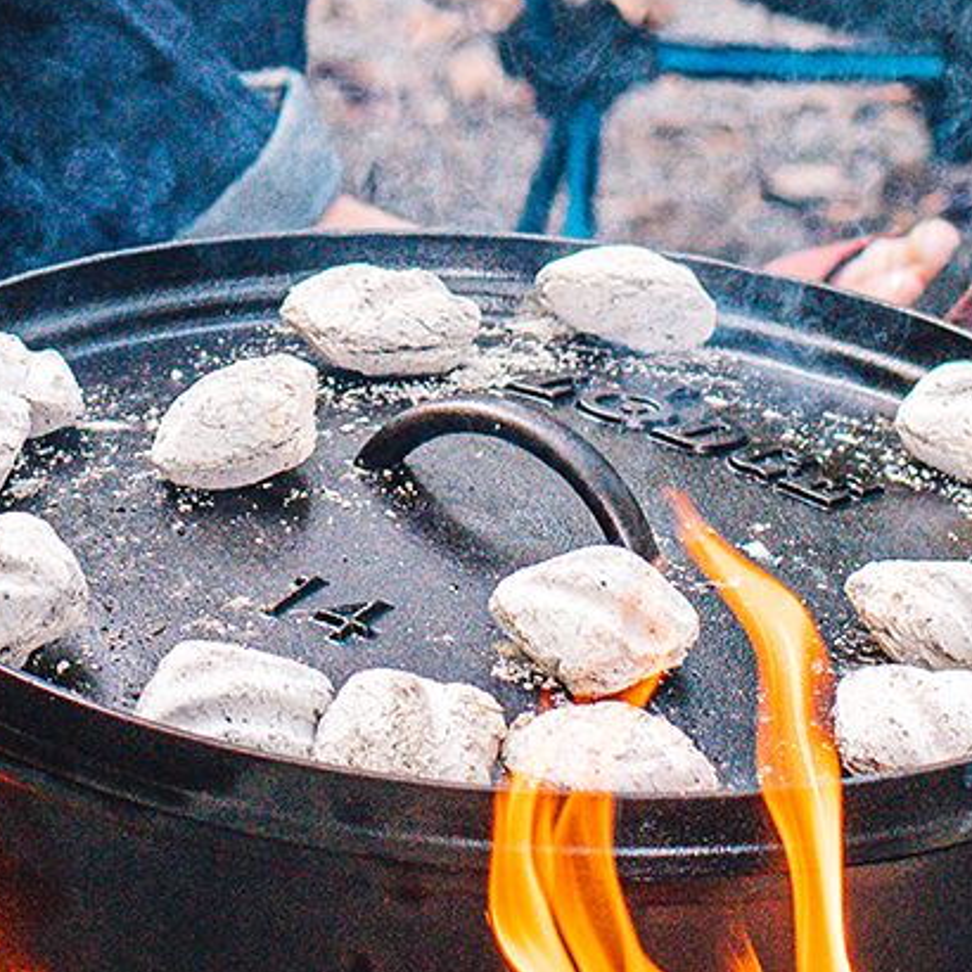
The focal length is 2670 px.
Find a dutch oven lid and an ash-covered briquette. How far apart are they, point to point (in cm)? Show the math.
Dutch oven lid: pixel (477, 529), depth ~ 69.5 cm
Ash-covered briquette: pixel (596, 617), depth ~ 62.5 cm
Gap in the image plane ~ 3.8 cm
Depth gap = 69.5 - 62.5 = 7.0 cm
Straight-line distance = sqrt(gap in the image plane**2 + depth gap**2) = sqrt(3.8**2 + 7.0**2) = 8.0 cm
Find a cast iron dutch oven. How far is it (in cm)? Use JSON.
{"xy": [368, 899], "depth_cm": 59.7}
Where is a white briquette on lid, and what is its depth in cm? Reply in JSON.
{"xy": [382, 321], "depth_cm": 75.2}
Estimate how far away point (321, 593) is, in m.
0.67
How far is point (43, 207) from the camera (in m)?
0.99
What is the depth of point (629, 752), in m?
0.60
